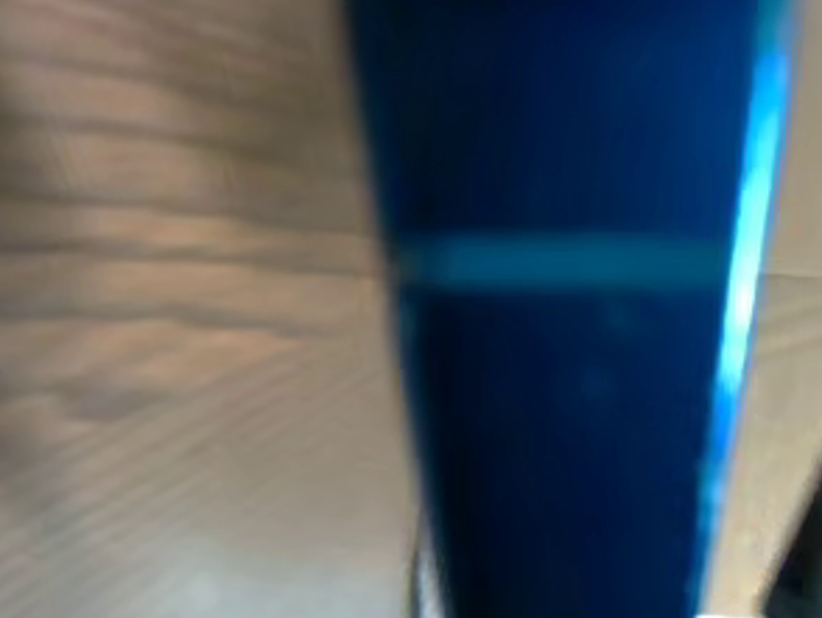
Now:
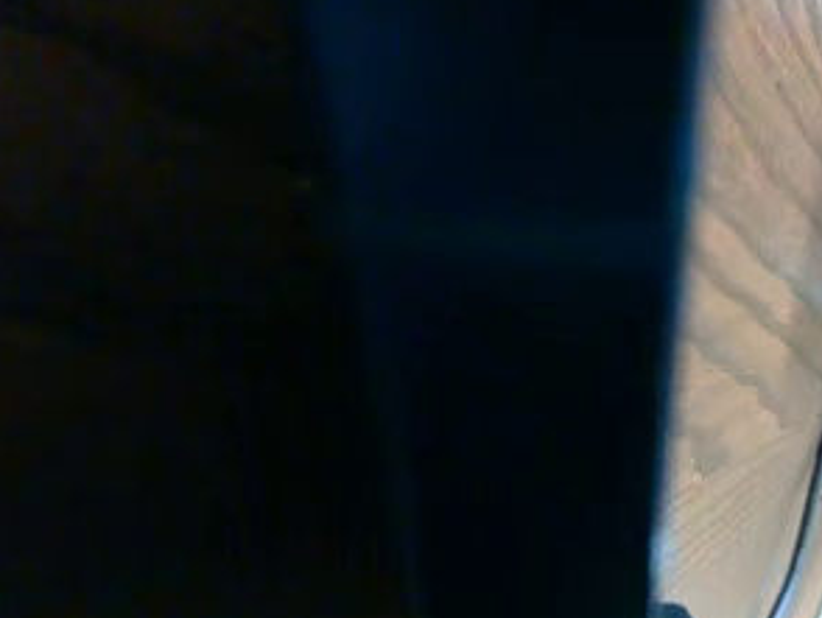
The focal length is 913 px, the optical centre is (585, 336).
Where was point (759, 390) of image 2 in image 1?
[175, 318]
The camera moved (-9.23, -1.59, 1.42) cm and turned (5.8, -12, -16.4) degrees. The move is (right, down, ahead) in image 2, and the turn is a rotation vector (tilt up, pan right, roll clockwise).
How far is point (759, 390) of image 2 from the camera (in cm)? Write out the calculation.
Same point in image 1: (175, 318)
Lens distortion: small
Without the rotation = (175, 318) rotated by (-5.8, 12, 16.4) degrees = (394, 326)
Disparity in x = 394 - 759 = -365 px
Pixels from centre = 394 - 585 = -191 px
Depth = (focal length * move right - pixels from centre * move ahead) / disparity = (913 * (-9.23) - (-191) * 1.42) / (-365) = (-8426.99 - (-271.22)) / (-365) = -8155.77 / (-365) = 22.3 cm
